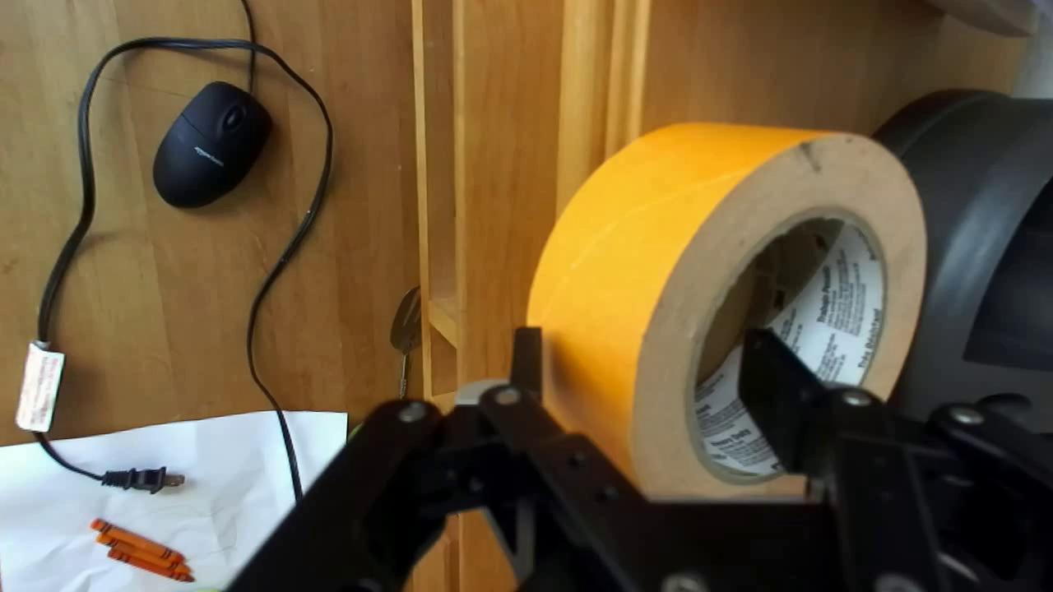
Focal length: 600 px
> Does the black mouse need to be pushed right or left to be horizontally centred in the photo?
Right.
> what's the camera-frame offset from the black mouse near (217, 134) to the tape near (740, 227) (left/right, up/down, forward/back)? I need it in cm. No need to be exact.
Right 29 centimeters / down 11 centimeters / back 33 centimeters.
